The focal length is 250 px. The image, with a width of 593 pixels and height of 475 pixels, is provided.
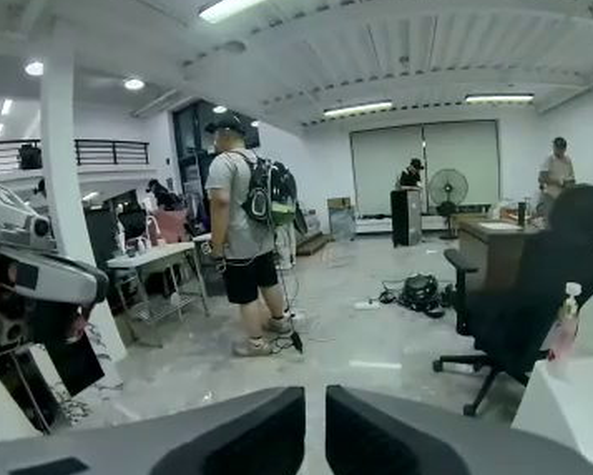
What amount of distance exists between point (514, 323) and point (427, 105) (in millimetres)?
5510

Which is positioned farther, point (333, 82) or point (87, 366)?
point (333, 82)

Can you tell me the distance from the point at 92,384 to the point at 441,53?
15.975 feet

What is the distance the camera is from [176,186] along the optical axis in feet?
25.475

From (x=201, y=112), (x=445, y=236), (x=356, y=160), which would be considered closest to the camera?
(x=445, y=236)

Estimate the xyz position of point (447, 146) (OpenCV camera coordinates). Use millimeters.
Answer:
(3244, -2048, 4850)

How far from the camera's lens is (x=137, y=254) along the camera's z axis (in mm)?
2088

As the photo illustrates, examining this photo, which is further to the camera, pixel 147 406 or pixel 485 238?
pixel 485 238

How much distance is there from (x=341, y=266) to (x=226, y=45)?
299.8 centimetres

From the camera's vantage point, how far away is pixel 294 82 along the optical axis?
3.599 m

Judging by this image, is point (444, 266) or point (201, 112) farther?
point (201, 112)

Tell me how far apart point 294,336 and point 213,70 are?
10.354 feet

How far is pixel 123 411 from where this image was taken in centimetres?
116.3

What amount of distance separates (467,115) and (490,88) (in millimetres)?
1217

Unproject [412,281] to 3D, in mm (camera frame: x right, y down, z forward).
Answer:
(1058, 388, 2117)

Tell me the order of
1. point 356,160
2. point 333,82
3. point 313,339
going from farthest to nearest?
point 356,160
point 333,82
point 313,339

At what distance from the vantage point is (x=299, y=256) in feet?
14.840

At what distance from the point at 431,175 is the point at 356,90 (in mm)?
2569

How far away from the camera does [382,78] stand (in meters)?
3.581

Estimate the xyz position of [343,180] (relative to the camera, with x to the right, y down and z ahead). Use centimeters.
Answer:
(107.7, -135.5, 579.6)

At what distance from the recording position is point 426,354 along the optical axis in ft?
4.550

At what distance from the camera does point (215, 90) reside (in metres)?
3.266

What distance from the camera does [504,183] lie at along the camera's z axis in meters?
4.378
